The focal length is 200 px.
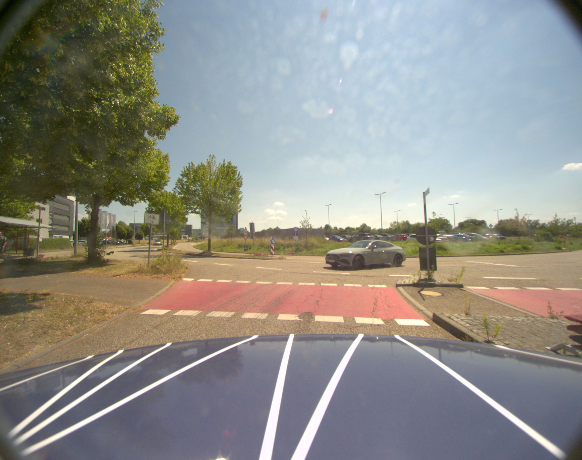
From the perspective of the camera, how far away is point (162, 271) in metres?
7.96

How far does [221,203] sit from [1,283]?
43.8 ft

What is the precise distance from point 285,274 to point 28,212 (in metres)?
23.1

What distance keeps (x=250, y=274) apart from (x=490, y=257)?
64.3 feet

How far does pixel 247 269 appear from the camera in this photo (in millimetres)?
10526

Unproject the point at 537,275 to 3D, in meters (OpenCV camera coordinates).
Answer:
(9.67, 1.72, 8.04)

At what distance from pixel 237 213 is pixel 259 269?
36.0ft

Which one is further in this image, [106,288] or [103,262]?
[103,262]

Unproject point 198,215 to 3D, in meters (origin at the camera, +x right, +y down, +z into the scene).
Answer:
(-9.09, -1.62, 19.91)

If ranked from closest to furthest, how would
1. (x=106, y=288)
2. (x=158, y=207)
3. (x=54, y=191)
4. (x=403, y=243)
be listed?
1. (x=106, y=288)
2. (x=54, y=191)
3. (x=403, y=243)
4. (x=158, y=207)

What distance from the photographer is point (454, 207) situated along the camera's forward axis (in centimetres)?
5654

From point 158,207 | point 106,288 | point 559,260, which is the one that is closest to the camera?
point 106,288

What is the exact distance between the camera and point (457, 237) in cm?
2641

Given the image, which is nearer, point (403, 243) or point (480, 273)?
point (480, 273)

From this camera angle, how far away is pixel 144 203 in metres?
12.7

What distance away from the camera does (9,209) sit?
15.3 meters

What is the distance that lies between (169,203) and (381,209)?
38.5 m

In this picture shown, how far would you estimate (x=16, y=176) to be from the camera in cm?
616

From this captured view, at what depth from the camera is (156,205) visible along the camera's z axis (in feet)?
93.2

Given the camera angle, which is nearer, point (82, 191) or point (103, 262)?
point (82, 191)

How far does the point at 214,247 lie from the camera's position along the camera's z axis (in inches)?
1327

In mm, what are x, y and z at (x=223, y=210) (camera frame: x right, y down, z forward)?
(-6653, -2147, 19847)

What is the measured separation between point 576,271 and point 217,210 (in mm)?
22493
